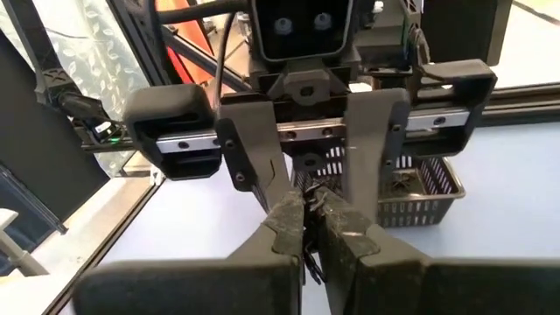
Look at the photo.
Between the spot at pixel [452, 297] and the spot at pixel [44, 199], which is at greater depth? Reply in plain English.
Of the spot at pixel [452, 297] and the spot at pixel [44, 199], the camera is farther from the spot at pixel [44, 199].
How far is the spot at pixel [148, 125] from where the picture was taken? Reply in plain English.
From where the picture was taken, the spot at pixel [148, 125] is about 0.15 m away.
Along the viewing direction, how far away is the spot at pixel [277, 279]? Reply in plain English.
The z-distance from the camera to the spot at pixel [277, 279] is 0.03 m.
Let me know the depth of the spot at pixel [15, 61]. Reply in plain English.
The camera is separated from the spot at pixel [15, 61] by 1.56 m.
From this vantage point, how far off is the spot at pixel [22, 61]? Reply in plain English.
From where the picture was taken, the spot at pixel [22, 61] is about 1.59 m away.
